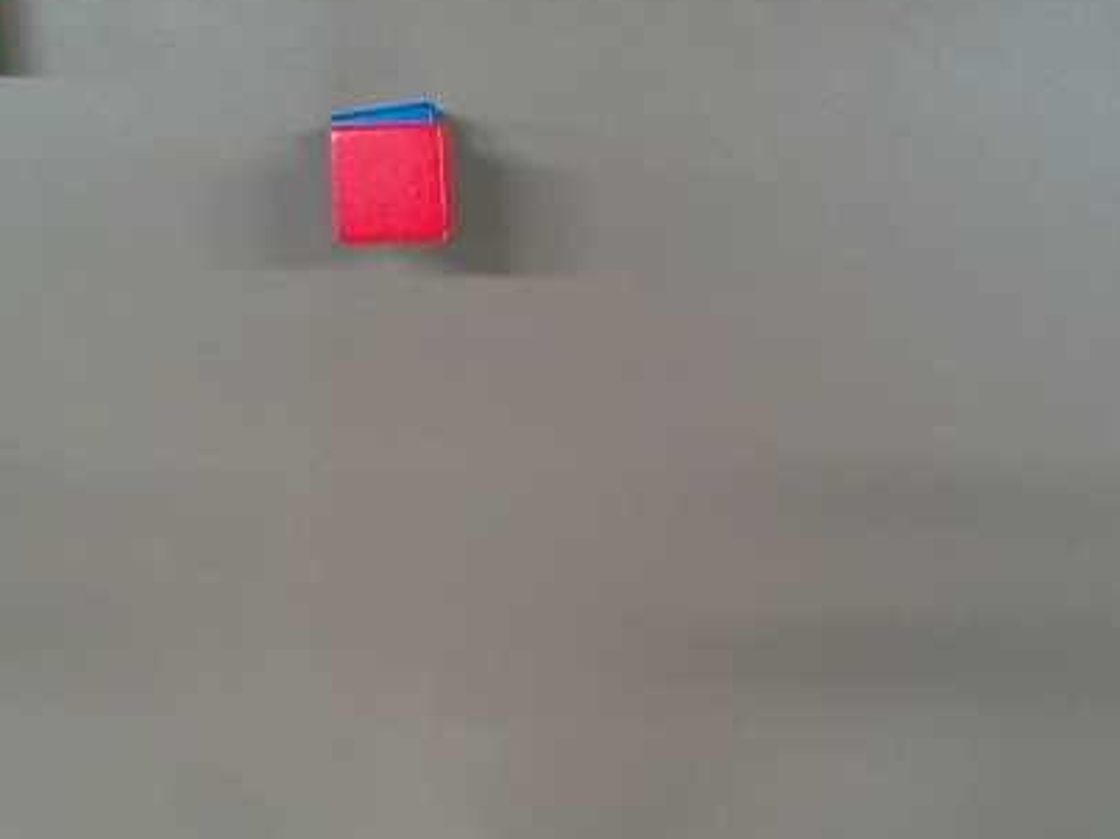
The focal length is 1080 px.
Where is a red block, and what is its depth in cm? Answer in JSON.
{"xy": [391, 182], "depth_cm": 50.0}
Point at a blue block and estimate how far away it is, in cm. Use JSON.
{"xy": [385, 115], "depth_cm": 50.6}
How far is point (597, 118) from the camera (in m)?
0.547
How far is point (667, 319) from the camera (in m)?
0.578
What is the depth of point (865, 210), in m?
0.561
